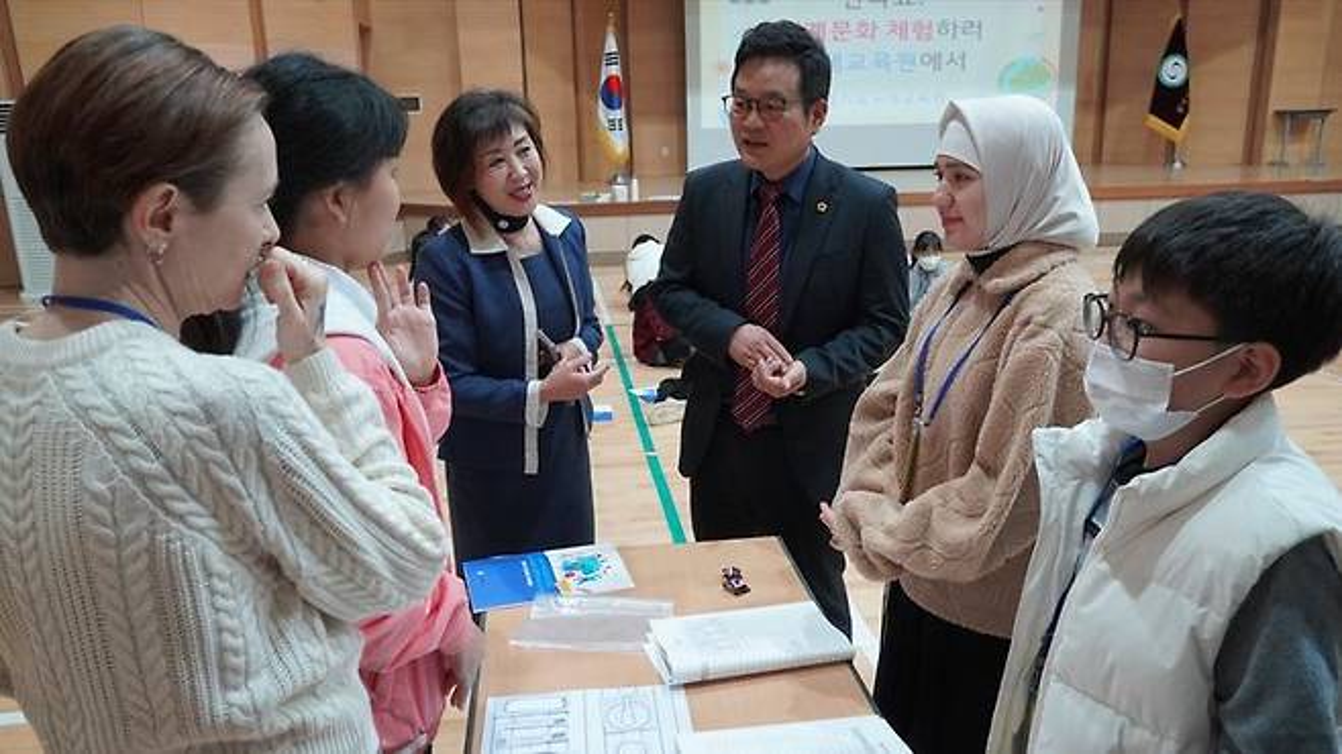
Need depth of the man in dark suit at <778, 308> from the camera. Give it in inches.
About 80.9 in
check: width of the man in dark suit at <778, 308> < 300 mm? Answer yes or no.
No
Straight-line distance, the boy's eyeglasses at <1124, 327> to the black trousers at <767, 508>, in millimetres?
About 957 mm
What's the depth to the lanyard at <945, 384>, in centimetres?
About 159.5 cm
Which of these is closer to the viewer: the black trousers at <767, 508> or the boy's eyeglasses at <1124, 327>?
The boy's eyeglasses
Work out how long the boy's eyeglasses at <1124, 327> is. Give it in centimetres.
About 14.5 cm
